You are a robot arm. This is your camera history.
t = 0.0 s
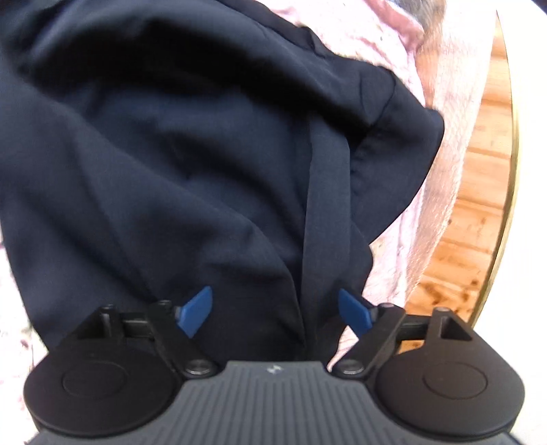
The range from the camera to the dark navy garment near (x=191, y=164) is 142 mm.
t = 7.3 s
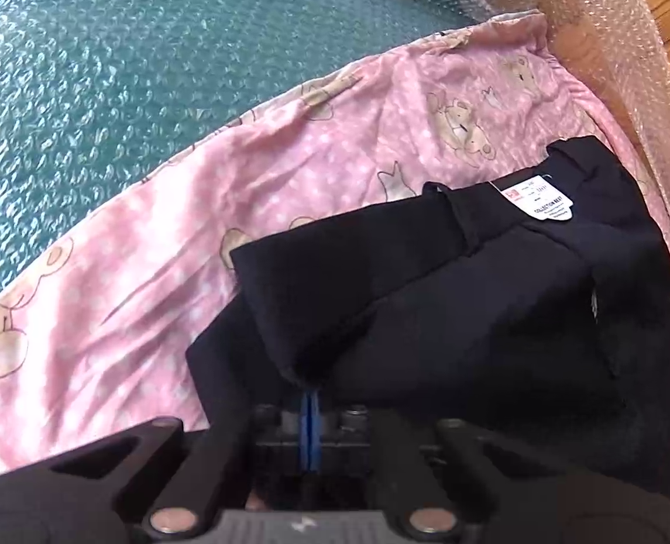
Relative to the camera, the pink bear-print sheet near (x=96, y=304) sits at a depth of 131 mm.
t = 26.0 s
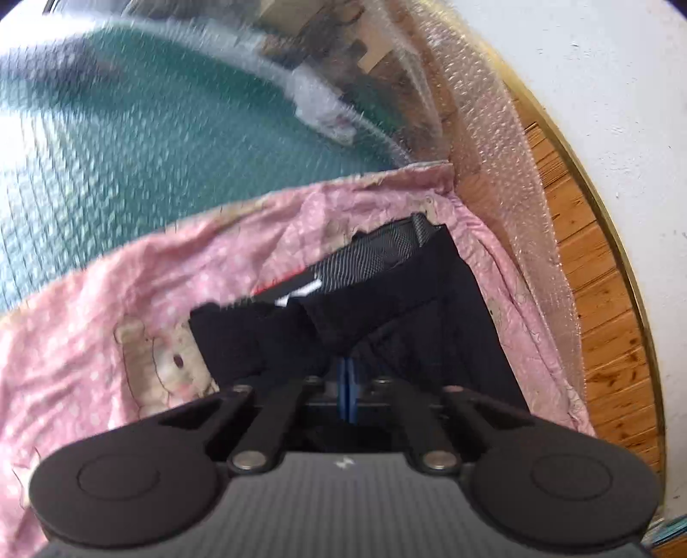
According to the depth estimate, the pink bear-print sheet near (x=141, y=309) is 142 mm from the camera.
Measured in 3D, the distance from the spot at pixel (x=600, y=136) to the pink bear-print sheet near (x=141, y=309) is 578 mm.
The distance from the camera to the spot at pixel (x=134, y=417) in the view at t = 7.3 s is 126 mm.
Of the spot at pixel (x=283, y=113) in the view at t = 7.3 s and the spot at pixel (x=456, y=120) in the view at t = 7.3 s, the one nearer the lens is the spot at pixel (x=283, y=113) in the view at t = 7.3 s.
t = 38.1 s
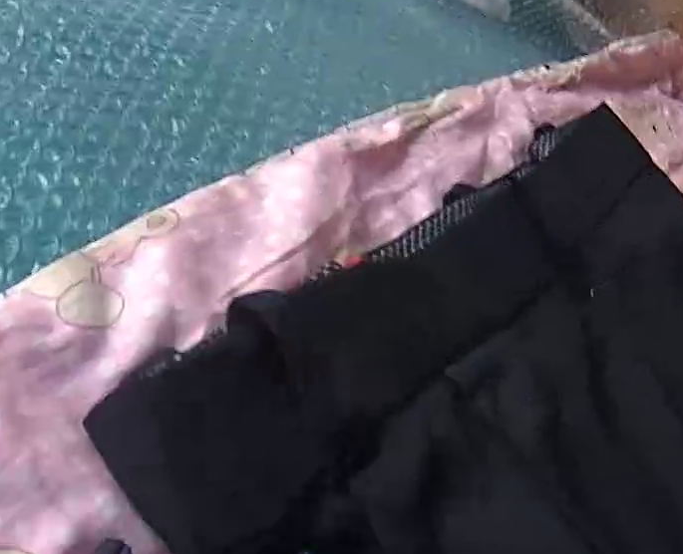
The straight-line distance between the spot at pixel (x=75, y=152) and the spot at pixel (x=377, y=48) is 197 mm.
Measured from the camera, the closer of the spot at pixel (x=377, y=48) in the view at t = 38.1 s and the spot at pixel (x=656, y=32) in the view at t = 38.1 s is the spot at pixel (x=377, y=48) in the view at t = 38.1 s.
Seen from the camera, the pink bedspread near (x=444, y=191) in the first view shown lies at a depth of 353 mm.
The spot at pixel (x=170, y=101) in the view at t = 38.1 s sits 265 mm from the camera.
